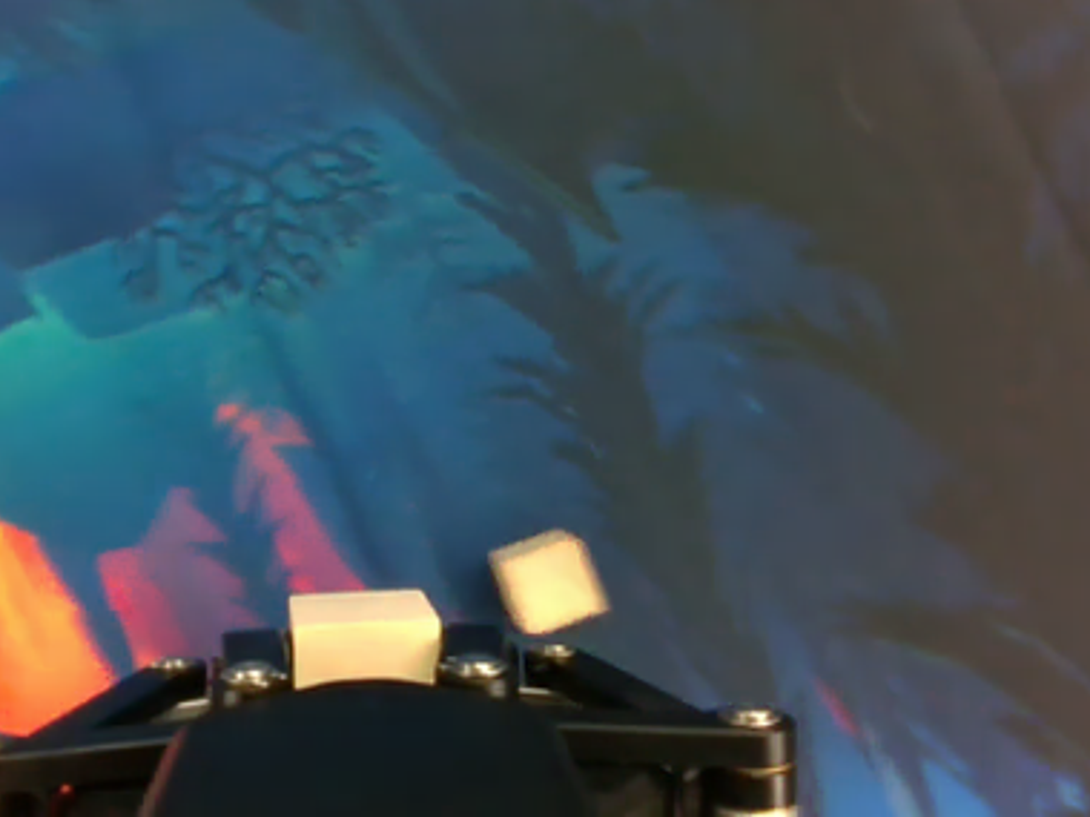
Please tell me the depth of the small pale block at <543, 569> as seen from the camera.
It's 33.4 centimetres away.
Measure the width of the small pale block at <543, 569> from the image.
The small pale block at <543, 569>: about 2.4 centimetres.
